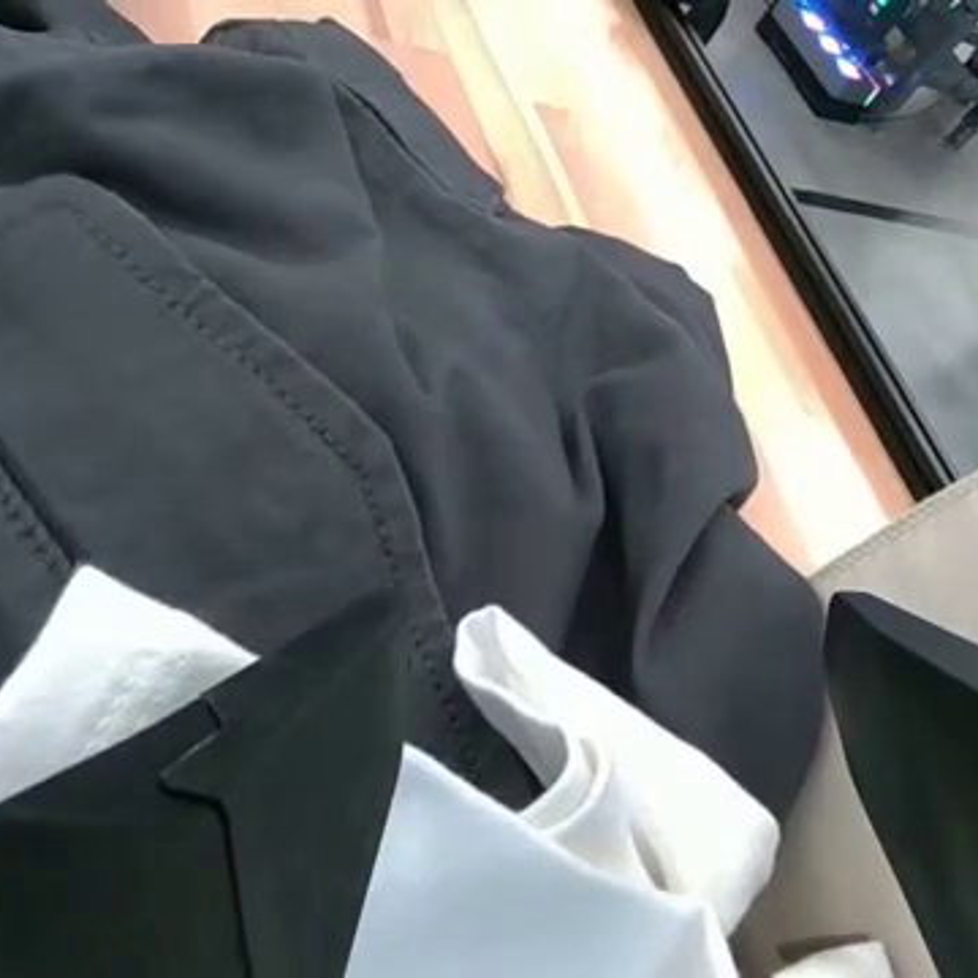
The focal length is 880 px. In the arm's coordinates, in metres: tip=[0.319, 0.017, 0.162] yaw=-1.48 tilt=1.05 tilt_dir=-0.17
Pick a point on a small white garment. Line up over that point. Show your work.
Small white garment: at (574, 789)
Going straight down, the gripper lands at: (508, 738)
Offset right in the picture ≈ 0.006 m
Offset up in the picture ≈ -0.011 m
Picture right, in the arm's axes = (cos(yaw), sin(yaw)) = (cos(-1.48), sin(-1.48)) = (0.091, -0.996)
Picture up, in the arm's axes = (-sin(yaw), cos(yaw)) = (0.996, 0.091)
Move = offset right * picture right + offset up * picture up = 0.006 * (0.091, -0.996) + (-0.011) * (0.996, 0.091) = (-0.010, -0.007) m
New position = tip + move = (0.319, 0.017) + (-0.010, -0.007) = (0.309, 0.010) m
Length of the move = sqrt((-0.010)^2 + (-0.007)^2) = 0.012 m
Lined up before the move (within 0.02 m)? 0.012 < 0.02, so yes
